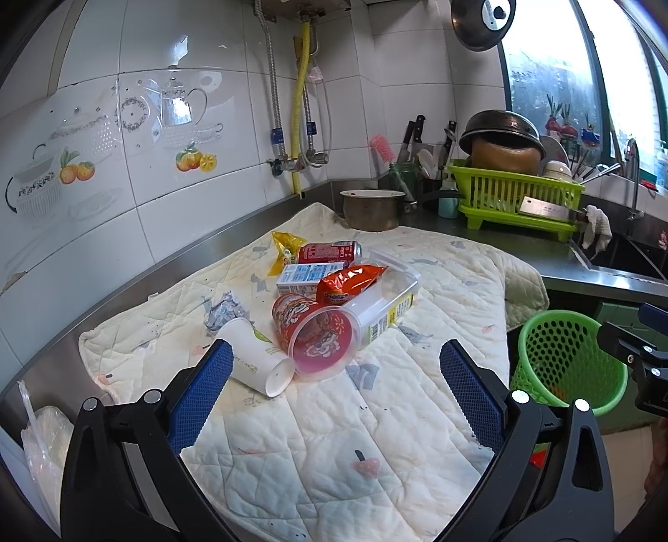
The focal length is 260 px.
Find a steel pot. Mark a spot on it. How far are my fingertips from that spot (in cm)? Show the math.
Where the fingertips would meet: at (335, 336), depth ≈ 13.1 cm
Steel pot: at (367, 209), depth ≈ 65.7 cm
Ahead = object depth - fingertip depth = 65.7 - 13.1 = 52.6 cm
Right of the fingertips ≈ 8.2 cm
Down from the fingertips ≈ -18.9 cm
Total distance = √(ahead² + right² + down²) = √(52.6² + 8.2² + (-18.9)²) = 56.5 cm
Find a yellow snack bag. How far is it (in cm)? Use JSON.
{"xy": [288, 243], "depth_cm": 48.7}
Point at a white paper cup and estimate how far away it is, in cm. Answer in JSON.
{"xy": [263, 365], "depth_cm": 24.3}
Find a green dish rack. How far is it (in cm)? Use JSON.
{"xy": [492, 194], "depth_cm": 58.5}
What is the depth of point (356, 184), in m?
0.83
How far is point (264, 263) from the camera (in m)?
0.56
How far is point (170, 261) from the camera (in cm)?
37.9
